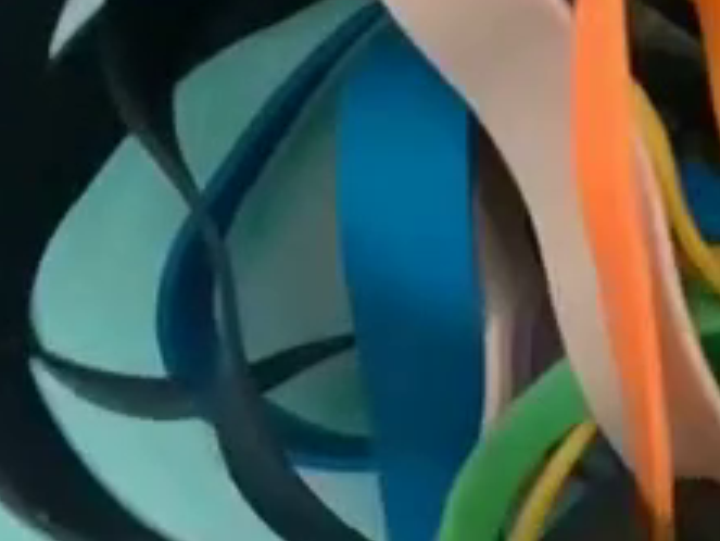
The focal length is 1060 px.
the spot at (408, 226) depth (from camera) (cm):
11.6
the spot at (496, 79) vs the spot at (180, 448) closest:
spot at (496, 79)
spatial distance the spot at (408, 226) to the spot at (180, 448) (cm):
5.7
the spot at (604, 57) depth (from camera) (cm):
9.6
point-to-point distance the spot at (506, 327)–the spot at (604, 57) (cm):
3.2
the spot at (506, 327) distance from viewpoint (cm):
11.5
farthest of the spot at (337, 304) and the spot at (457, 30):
spot at (337, 304)
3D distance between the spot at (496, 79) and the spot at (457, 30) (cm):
0.6
